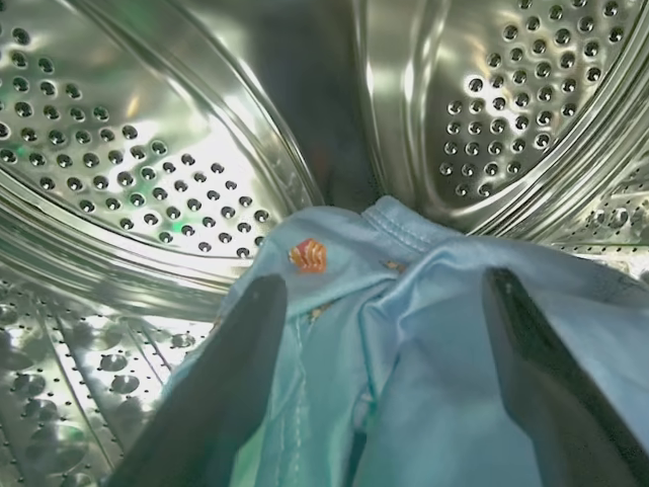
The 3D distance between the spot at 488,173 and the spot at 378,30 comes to 5 in.
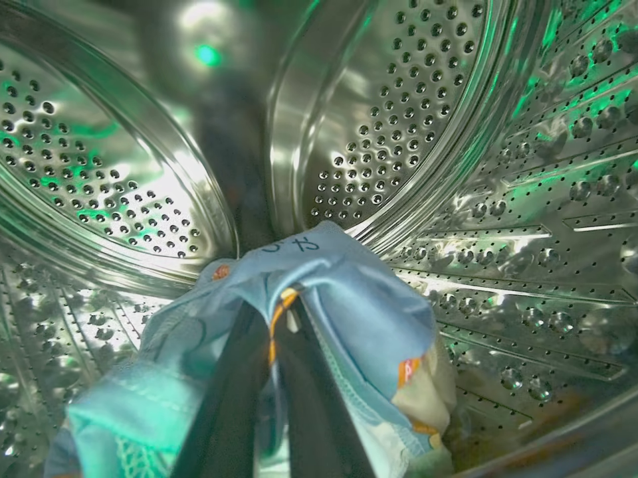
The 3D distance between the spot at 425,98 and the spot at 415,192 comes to 4 in.
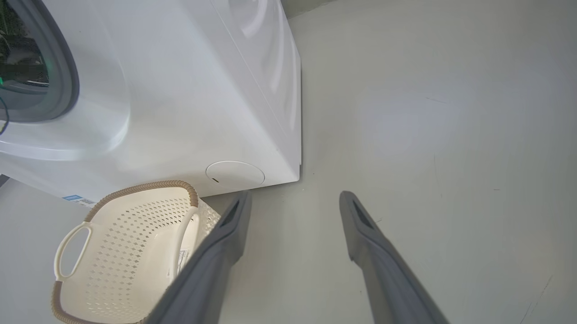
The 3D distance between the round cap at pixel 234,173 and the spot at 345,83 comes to 14 in.
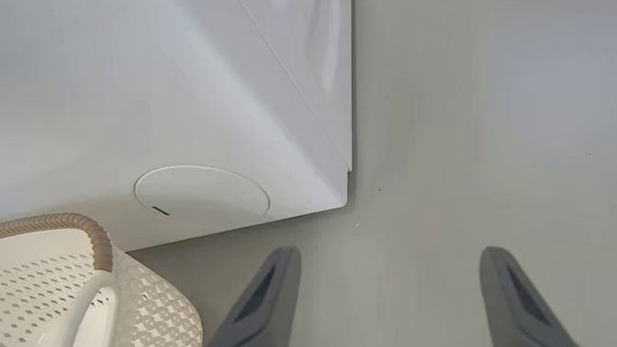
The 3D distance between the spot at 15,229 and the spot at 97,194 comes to 3 in.
